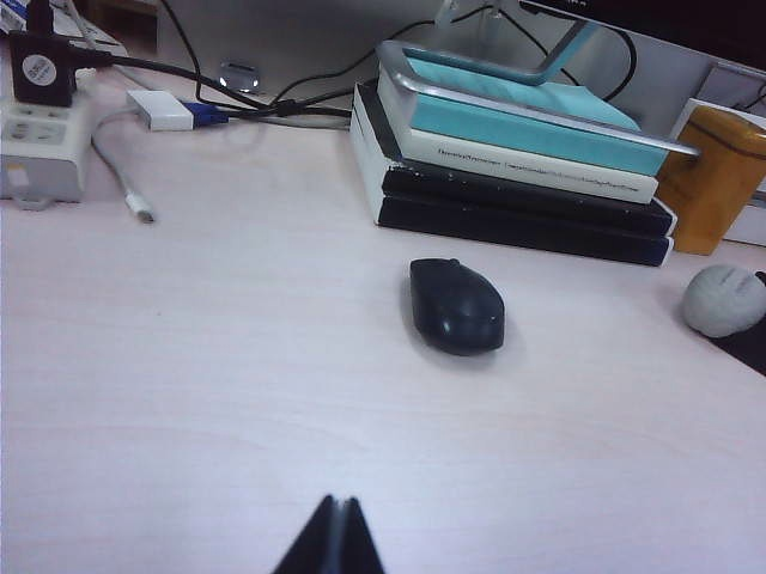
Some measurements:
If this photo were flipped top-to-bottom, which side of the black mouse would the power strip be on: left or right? left
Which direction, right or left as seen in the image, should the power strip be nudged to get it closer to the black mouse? right
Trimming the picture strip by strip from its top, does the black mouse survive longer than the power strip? yes
